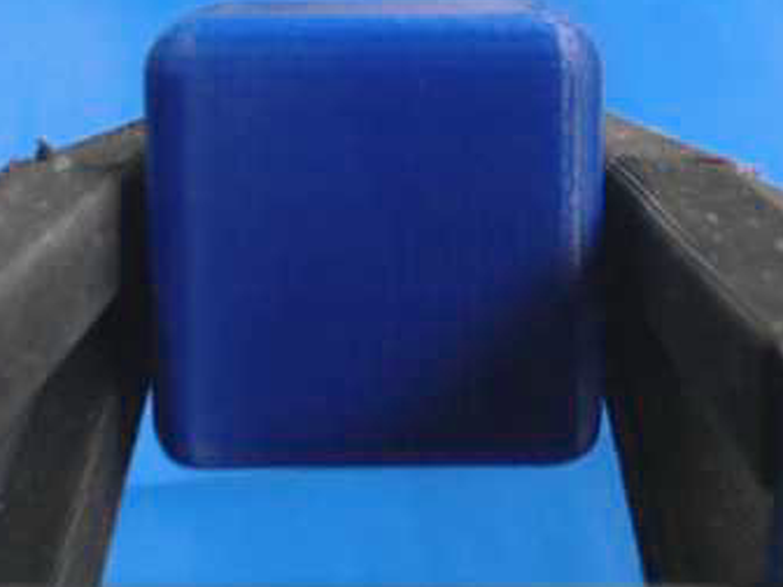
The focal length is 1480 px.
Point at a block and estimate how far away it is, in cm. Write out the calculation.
Pixel: (371, 229)
Opposite edges: (373, 4), (379, 463)
Apparent span = √((379 - 373)² + (463 - 4)²) = 459 px
Physical span ≈ 4.2 cm
Distance from the camera = focal length × physical span / apparent span = 1480 × 4.2 / 459 = 13.5 cm
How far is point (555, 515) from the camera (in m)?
0.437
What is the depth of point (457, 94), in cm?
13.3
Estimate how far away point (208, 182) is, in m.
0.135
